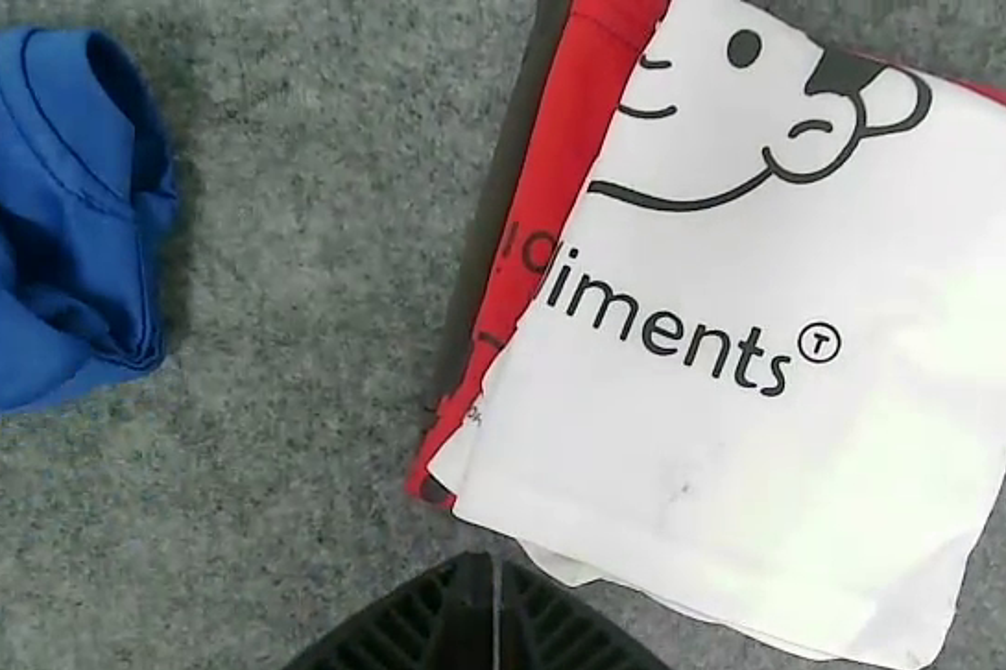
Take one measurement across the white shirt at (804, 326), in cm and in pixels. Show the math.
Actual size ≈ 15.9 cm
Endpoints: (664, 598), (932, 78)
Size in the image = √((932 − 664)² + (598 − 78)²) = 585 px
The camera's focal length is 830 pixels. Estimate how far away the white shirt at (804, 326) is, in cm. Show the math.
Depth = focal length × actual size / size in the image = 830 × 15.9 / 585 = 22.6 cm
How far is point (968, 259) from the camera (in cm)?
23.0
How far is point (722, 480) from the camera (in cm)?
23.3
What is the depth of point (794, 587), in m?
0.230
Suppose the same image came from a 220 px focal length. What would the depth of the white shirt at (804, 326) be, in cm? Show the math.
Depth = focal length × actual size / size in the image = 220 × 15.9 / 585 = 6.0 cm
